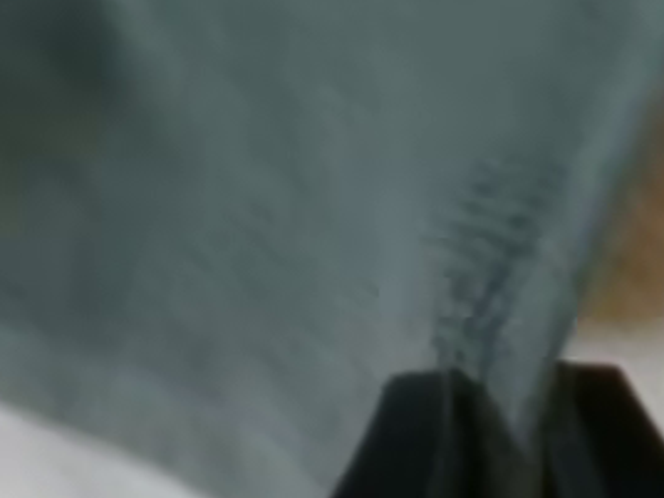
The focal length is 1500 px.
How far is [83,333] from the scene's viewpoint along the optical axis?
12.65 inches

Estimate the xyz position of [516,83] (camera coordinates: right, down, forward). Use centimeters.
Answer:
(2.4, -2.2, 19.7)

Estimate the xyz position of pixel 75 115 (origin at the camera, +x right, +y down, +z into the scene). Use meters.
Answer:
(-0.049, -0.026, 0.291)

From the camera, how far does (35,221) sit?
1.045 feet

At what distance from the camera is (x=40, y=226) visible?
1.042 ft

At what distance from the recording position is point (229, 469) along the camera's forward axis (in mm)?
300

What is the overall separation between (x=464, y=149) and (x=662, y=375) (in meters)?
0.041

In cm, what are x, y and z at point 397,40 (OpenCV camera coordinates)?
(0.9, -3.0, 21.2)

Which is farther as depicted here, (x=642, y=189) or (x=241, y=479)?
(x=241, y=479)

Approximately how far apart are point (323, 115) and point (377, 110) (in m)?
0.014

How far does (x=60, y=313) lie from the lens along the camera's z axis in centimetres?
32.4

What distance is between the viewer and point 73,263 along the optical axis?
1.027ft

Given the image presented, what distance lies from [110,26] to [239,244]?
0.045 m

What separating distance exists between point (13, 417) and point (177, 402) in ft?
0.256

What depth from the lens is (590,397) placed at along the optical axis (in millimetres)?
102

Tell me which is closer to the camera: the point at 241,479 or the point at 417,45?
the point at 417,45

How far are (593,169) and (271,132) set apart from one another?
6.9 centimetres

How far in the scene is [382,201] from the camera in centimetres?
22.8

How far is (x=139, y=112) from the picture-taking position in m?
0.273

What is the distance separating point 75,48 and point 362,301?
0.080 m
